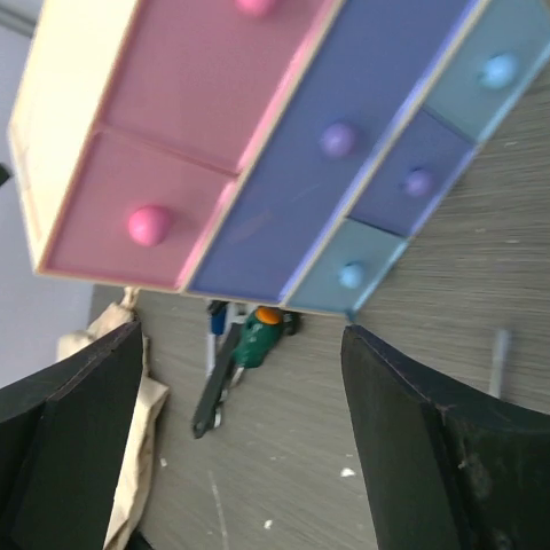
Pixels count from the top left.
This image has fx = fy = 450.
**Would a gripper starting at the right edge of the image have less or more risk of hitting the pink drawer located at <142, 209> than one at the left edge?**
Less

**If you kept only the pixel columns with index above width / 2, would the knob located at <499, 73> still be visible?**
Yes

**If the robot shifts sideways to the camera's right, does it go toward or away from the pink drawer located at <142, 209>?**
Away from

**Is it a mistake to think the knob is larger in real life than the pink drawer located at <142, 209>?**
Yes

